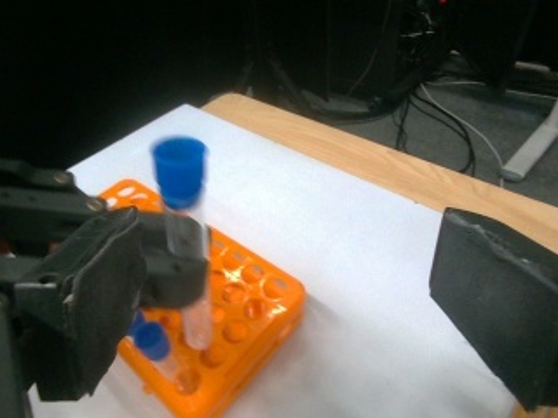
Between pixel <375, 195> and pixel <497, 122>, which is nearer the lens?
Closer: pixel <375, 195>
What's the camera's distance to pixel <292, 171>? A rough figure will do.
Pixel <292, 171> sits about 47 cm away.
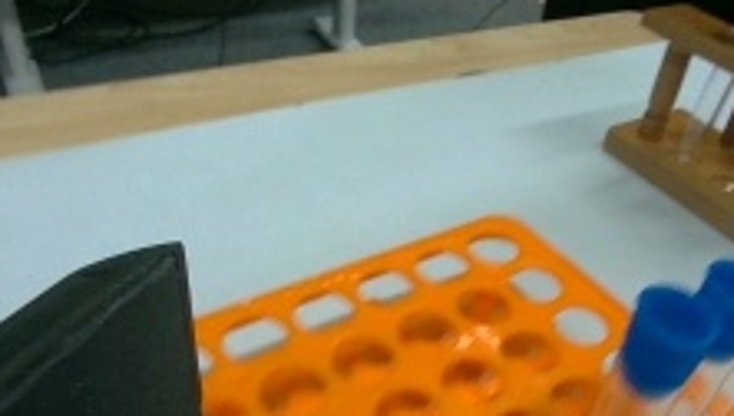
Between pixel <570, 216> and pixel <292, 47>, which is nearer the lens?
Closer: pixel <570, 216>
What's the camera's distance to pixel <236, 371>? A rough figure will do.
Pixel <236, 371> sits about 20 cm away.
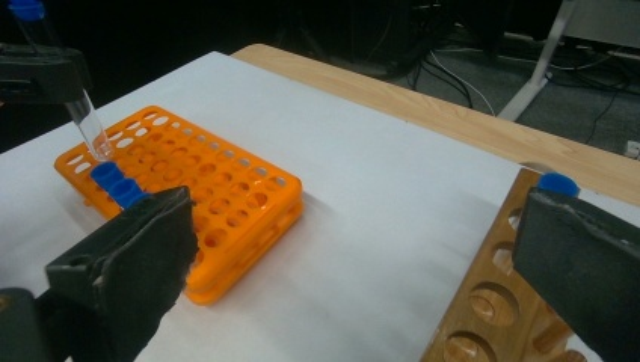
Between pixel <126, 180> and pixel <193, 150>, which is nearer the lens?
Closer: pixel <126, 180>
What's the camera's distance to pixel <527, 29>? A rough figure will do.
Pixel <527, 29> sits about 181 cm away.
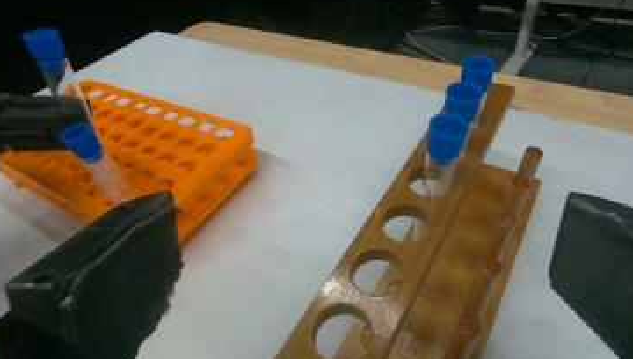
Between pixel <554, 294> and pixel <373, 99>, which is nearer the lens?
Closer: pixel <554, 294>
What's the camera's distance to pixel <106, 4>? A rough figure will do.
Pixel <106, 4> sits about 113 cm away.
